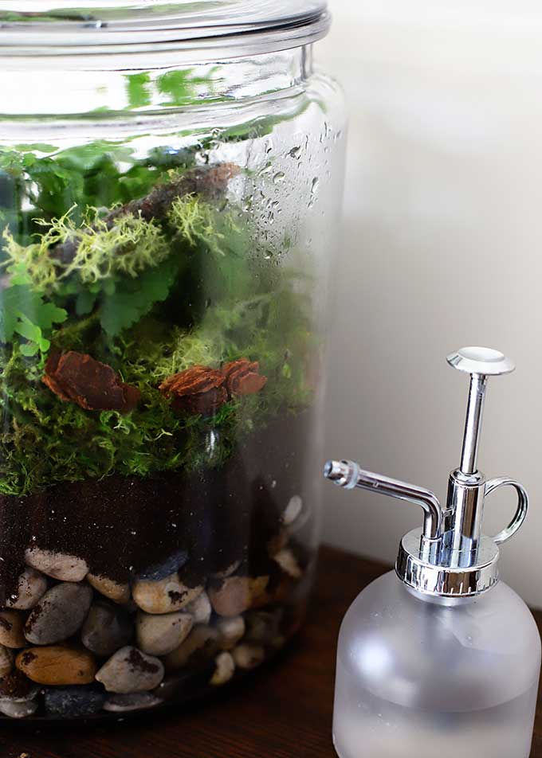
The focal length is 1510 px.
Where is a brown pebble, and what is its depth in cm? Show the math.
Position in the image: (56, 665)
Edges: (15, 661), (96, 668)
Apparent size = √((96 - 15)² + (668 - 661)²) = 81 px
Real size ≈ 3.2 cm
Distance = focal length · real size / apparent size = 1510 · 3.2 / 81 = 59.7 cm
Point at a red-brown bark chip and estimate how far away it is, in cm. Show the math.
Position in the image: (88, 383)
Edges: (45, 365), (137, 403)
Apparent size = √((137 - 45)² + (403 - 365)²) = 100 px
Real size ≈ 3.6 cm
Distance = focal length · real size / apparent size = 1510 · 3.6 / 100 = 54.4 cm
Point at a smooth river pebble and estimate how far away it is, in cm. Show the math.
Position in the image: (131, 671)
Edges: (96, 675), (162, 669)
Apparent size = √((162 - 96)² + (675 - 669)²) = 66 px
Real size ≈ 2.6 cm
Distance = focal length · real size / apparent size = 1510 · 2.6 / 66 = 59.5 cm
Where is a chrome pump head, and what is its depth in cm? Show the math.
Position in the image: (462, 514)
Edges: (436, 593), (472, 347)
Apparent size = √((472 - 436)² + (593 - 347)²) = 249 px
Real size ≈ 9.3 cm
Distance = focal length · real size / apparent size = 1510 · 9.3 / 249 = 56.4 cm
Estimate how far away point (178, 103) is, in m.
0.56
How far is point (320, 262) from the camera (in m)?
0.63
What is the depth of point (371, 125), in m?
0.68
